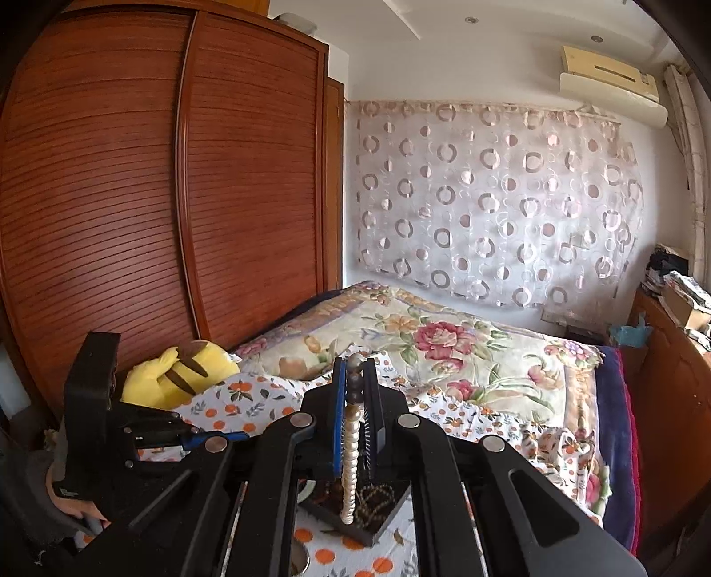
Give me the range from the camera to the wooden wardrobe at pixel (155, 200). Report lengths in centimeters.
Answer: 66.4cm
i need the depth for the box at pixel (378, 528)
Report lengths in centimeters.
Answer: 19.5cm
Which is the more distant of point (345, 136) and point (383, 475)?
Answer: point (345, 136)
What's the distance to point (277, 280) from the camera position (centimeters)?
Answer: 119.3cm
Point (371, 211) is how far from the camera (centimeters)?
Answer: 219.9cm
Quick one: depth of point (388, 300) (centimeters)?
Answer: 139.5cm
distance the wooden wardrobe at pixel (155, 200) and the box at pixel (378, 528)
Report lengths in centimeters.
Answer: 97.4cm
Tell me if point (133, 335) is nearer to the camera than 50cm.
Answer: no
